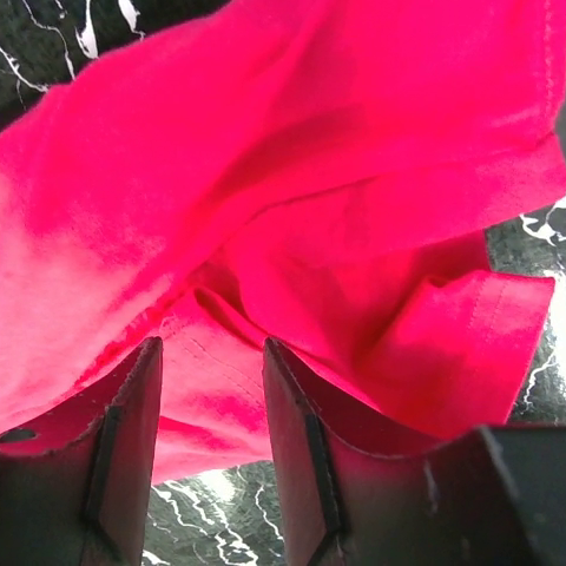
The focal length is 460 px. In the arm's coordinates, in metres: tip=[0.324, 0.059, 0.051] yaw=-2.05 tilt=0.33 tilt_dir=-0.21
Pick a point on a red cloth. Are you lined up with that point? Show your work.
Red cloth: pixel (288, 170)
Spot straight below the gripper: (214, 322)
Error right in the picture: about 0.022 m
Error up in the picture: about 0.054 m
Picture right, in the arm's axes = (cos(yaw), sin(yaw)) = (cos(-2.05), sin(-2.05)) = (-0.461, -0.887)
Picture up, in the arm's axes = (-sin(yaw), cos(yaw)) = (0.887, -0.461)
Move = error right * picture right + error up * picture up = 0.022 * (-0.461, -0.887) + 0.054 * (0.887, -0.461) = (0.038, -0.044) m
Goal = tip + move = (0.324, 0.059) + (0.038, -0.044) = (0.362, 0.015) m
Length of the move = sqrt(0.038^2 + (-0.044)^2) = 0.058 m
Lined up (within 0.02 m)? 0.058 >= 0.02, so no
